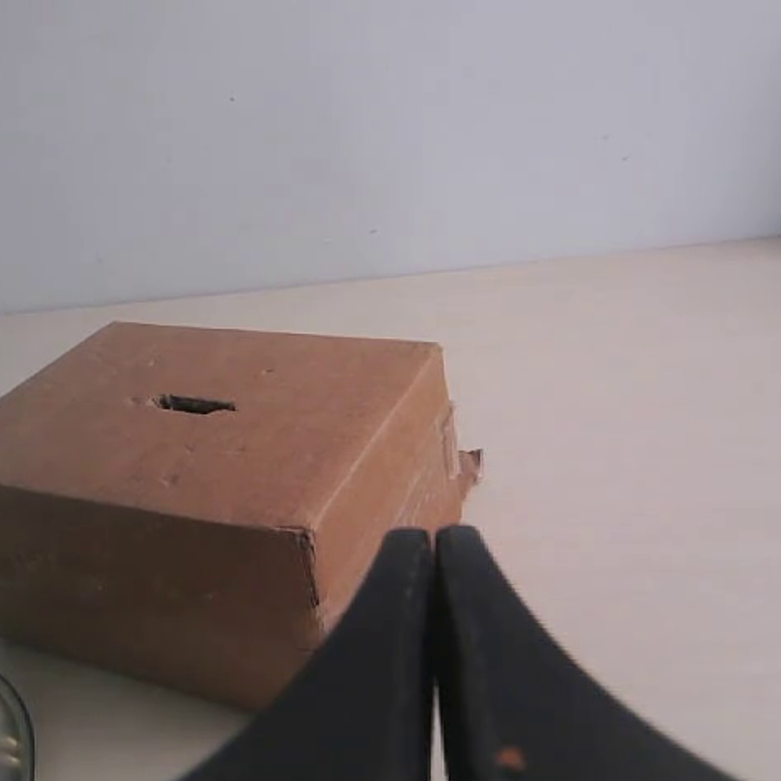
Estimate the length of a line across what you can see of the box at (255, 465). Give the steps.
Physical size ≈ 24.8 cm
Edges: (7, 638), (432, 342)
Apparent size = √((432 - 7)² + (638 - 342)²) = 518 px
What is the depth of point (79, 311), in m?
0.76
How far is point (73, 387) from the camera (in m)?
0.39
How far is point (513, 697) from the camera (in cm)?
7.4
